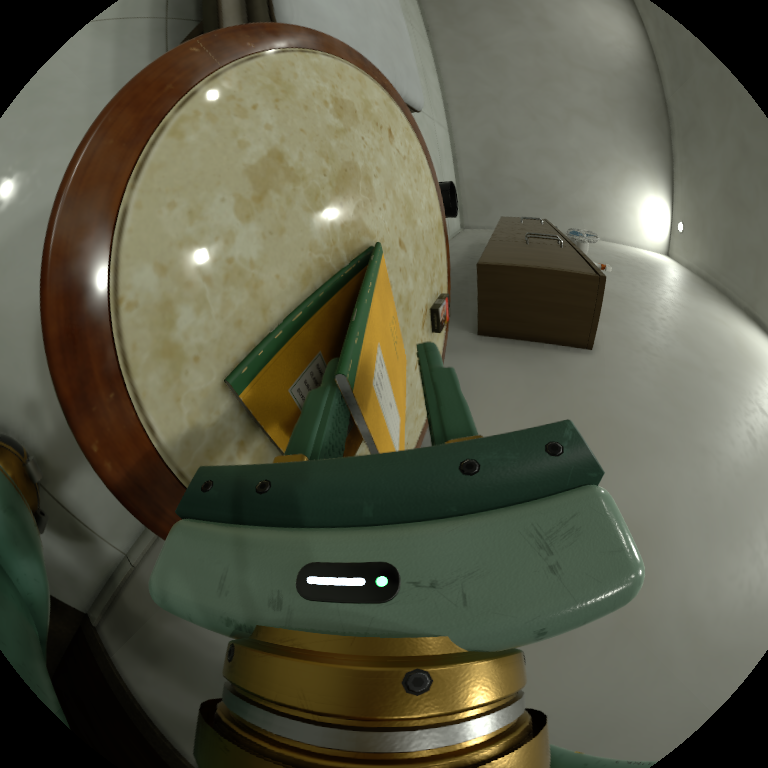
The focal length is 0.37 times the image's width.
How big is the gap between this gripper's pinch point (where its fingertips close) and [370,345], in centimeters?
2.0

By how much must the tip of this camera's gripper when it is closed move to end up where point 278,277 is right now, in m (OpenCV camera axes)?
(-0.065, -0.055, 0.003)

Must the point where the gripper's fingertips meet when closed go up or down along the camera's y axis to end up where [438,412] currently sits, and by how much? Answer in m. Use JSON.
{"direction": "down", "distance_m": 0.020}

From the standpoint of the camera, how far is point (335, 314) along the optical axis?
0.21 metres

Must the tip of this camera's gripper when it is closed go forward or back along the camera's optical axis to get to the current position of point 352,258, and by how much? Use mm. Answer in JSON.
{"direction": "forward", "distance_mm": 70}

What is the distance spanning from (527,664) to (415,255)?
0.58 m

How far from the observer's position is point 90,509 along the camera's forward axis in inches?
11.95

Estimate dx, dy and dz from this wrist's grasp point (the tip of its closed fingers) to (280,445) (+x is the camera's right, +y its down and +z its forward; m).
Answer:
(-0.067, 0.050, 0.018)

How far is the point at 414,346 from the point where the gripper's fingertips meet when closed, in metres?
0.25

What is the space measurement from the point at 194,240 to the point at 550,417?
2.123 feet

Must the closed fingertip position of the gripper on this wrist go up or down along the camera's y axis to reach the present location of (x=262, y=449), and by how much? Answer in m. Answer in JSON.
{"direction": "down", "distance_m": 0.051}

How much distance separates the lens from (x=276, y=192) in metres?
0.14

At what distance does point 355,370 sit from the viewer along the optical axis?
132 millimetres

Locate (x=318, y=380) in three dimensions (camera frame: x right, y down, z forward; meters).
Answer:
(-0.047, -0.003, 0.199)

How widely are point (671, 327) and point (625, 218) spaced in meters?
2.37

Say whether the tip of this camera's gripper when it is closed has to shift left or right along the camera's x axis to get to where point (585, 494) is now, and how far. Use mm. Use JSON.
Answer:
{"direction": "right", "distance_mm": 40}

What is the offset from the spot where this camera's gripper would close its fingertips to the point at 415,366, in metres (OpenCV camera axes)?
(0.045, -0.015, 0.253)

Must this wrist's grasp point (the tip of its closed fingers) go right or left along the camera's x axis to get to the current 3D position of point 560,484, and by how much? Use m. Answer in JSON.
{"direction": "right", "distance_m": 0.036}

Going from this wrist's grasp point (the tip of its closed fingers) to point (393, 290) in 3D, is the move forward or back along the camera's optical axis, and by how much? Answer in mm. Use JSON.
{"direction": "forward", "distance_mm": 152}

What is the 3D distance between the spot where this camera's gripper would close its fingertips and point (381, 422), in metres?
0.04
